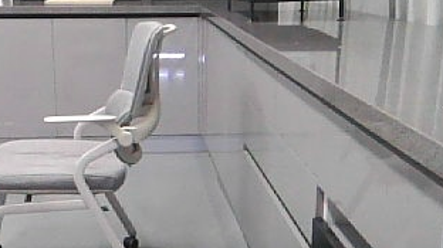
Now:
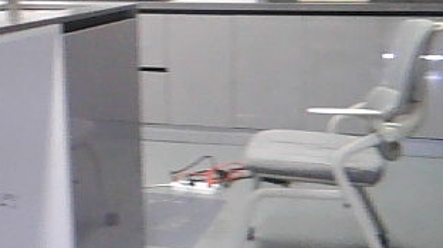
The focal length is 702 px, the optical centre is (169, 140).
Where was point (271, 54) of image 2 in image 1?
[20, 59]
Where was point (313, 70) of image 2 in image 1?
[63, 73]
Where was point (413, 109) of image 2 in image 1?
[148, 111]
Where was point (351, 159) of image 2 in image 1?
[91, 166]
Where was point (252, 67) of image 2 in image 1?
[0, 73]
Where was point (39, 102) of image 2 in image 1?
out of view
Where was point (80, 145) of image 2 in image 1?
out of view
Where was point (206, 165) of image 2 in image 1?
out of view
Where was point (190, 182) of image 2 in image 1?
out of view
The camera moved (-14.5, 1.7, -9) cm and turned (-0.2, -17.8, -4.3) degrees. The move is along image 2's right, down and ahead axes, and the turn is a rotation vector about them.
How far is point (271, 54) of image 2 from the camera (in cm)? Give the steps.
In image 1: (20, 59)
Lens distortion: small
Without the rotation = (20, 59) rotated by (0.2, 17.8, 4.3) degrees = (247, 55)
Parallax in x = 247 - 271 = -24 px
Pixels from centre = 247 - 169 = 78 px
Depth = (focal length * move right - pixels from centre * move ahead) / parallax = (702 * (-14.5) - 78 * (-9)) / (-24) = (-10179 - (-702)) / (-24) = -9477 / (-24) = 394.9 cm
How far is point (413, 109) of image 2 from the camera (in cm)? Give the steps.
In image 1: (148, 111)
Lens distortion: small
Without the rotation = (148, 111) rotated by (0.2, 17.8, 4.3) degrees = (374, 114)
Parallax in x = 374 - 413 = -39 px
Pixels from centre = 374 - 169 = 205 px
Depth = (focal length * move right - pixels from centre * move ahead) / parallax = (702 * (-14.5) - 205 * (-9)) / (-39) = (-10179 - (-1845)) / (-39) = -8334 / (-39) = 213.7 cm
